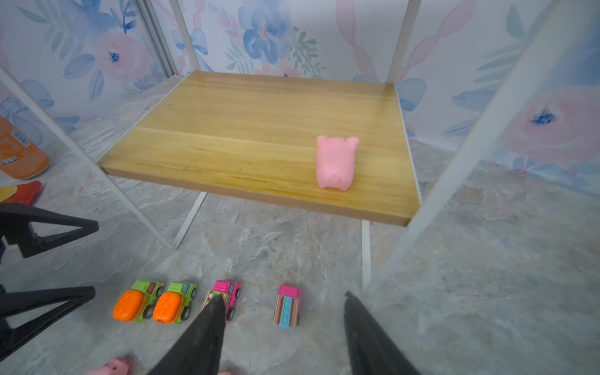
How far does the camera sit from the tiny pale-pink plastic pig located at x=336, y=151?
It's 0.159 m away.
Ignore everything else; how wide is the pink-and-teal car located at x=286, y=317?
Looks like 0.026 m.
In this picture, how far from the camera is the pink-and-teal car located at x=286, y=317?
0.231 m.
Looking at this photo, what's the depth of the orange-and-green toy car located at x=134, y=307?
0.243 m, roughly.
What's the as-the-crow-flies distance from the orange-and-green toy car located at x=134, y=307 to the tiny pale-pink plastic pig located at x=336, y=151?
My estimate is 0.277 m.
